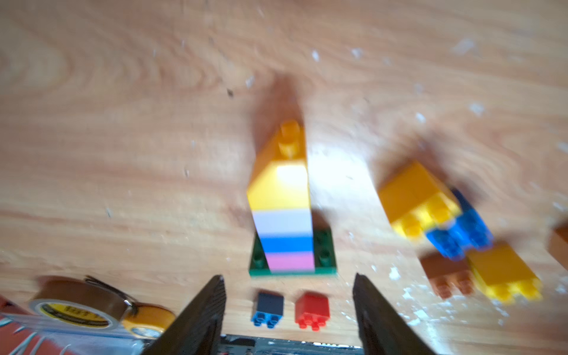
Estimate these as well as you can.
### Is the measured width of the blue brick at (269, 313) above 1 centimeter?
Yes

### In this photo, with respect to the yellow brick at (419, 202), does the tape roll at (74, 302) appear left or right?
Left

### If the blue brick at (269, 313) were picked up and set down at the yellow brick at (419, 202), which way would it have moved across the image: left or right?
Right

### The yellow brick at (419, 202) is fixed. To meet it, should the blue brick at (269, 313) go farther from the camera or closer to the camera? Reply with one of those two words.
Closer

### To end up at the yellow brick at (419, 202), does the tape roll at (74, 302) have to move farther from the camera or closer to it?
Closer

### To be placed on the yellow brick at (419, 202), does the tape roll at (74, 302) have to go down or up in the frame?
Up

